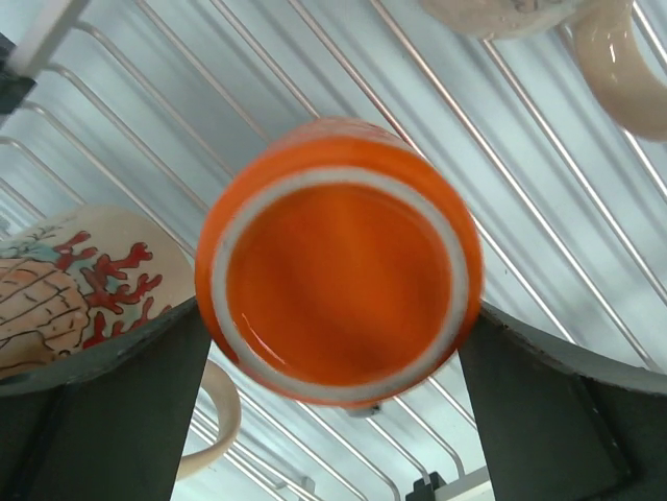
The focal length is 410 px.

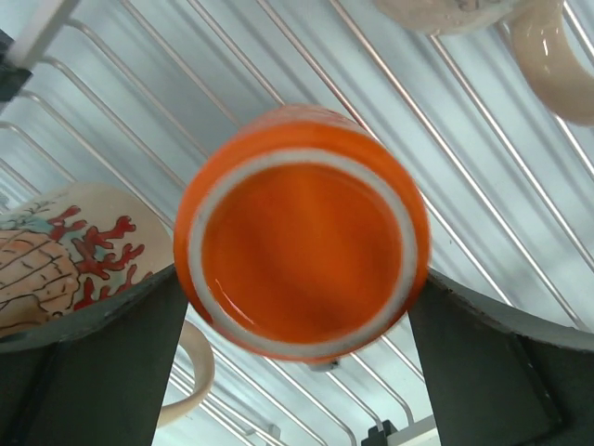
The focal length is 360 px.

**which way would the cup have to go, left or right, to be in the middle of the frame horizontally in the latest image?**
Left

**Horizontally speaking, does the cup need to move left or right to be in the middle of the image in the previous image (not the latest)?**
Left

